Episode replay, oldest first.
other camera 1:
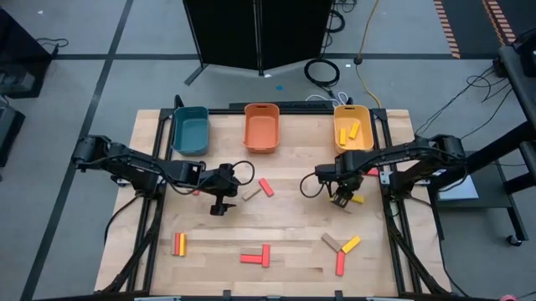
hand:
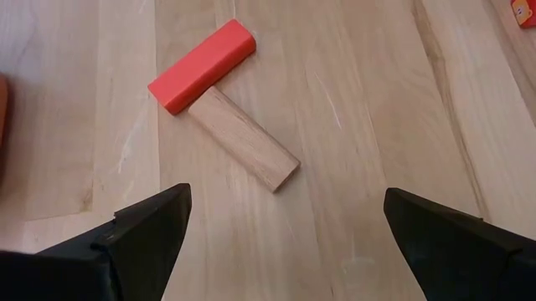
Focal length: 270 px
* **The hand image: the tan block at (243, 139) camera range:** 0.172 m
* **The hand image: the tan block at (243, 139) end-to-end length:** 0.078 m
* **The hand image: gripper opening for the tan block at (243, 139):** 0.026 m
